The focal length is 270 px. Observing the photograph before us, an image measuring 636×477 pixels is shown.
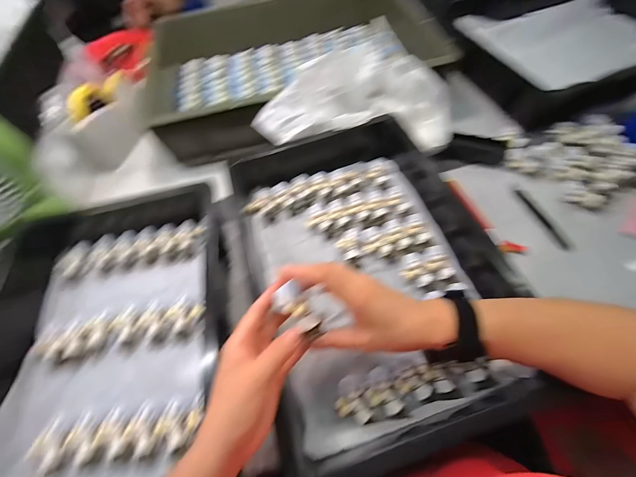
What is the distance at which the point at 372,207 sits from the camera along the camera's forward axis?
0.467 m

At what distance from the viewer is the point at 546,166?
0.492 meters

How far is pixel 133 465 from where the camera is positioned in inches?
13.03

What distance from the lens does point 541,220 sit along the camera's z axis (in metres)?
0.448

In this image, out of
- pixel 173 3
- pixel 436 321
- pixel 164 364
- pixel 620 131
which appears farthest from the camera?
pixel 173 3

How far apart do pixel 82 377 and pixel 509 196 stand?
0.726 meters

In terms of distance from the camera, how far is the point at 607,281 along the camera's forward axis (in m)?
0.408

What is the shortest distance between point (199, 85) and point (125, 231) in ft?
1.331

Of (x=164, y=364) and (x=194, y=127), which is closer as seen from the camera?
(x=164, y=364)

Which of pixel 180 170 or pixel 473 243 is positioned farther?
pixel 180 170

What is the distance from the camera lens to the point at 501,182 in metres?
0.483

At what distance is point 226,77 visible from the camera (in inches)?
26.36

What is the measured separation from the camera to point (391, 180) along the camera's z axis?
498 millimetres

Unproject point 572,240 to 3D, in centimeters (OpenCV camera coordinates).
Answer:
(39.9, 0.3, 42.7)

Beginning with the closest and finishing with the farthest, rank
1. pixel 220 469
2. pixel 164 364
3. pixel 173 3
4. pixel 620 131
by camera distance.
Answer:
pixel 220 469, pixel 164 364, pixel 620 131, pixel 173 3

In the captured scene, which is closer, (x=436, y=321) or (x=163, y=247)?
(x=436, y=321)

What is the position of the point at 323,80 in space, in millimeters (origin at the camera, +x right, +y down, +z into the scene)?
(10, -266, 459)

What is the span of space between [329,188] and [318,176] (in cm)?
3.1

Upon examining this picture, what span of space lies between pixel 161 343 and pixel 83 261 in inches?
8.62

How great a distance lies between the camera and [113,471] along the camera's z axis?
12.97 inches

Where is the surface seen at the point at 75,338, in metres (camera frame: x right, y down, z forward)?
(-0.356, 0.146, 0.401)

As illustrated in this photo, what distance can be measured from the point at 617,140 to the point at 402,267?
0.438 m

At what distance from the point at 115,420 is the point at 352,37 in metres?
0.915
